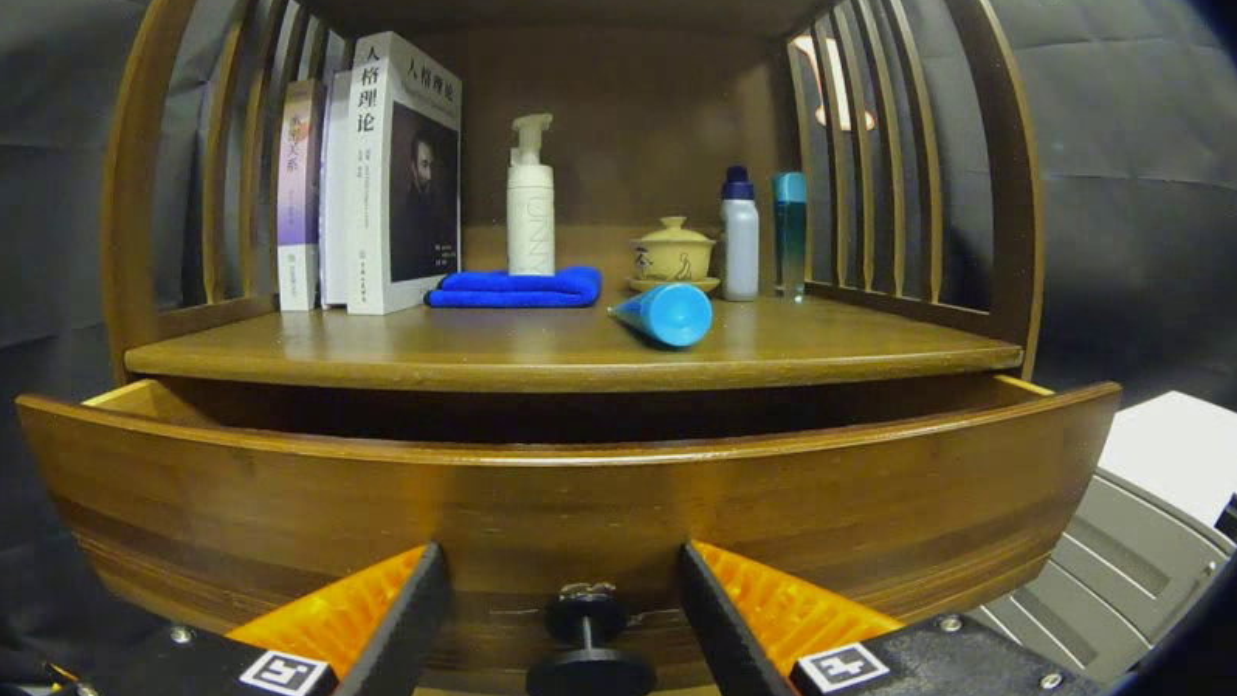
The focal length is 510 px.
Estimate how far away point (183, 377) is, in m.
0.24
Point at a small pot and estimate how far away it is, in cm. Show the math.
Pixel: (670, 251)
Edges: (634, 248), (710, 248)
Apparent span = 710 - 634 = 76 px
Real span ~ 6.8 cm
Depth = focal length * real span / apparent span = 510 * 6.8 / 76 = 45.6 cm
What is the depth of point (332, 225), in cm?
38.3
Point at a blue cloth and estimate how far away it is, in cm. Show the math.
Pixel: (470, 290)
Edges: (428, 293), (600, 285)
Apparent span = sqrt((600 - 428)**2 + (293 - 285)**2) = 172 px
Real span ~ 14.1 cm
Depth = focal length * real span / apparent span = 510 * 14.1 / 172 = 41.8 cm
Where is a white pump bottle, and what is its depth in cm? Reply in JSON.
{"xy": [532, 182], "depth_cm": 43.6}
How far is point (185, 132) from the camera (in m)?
0.70
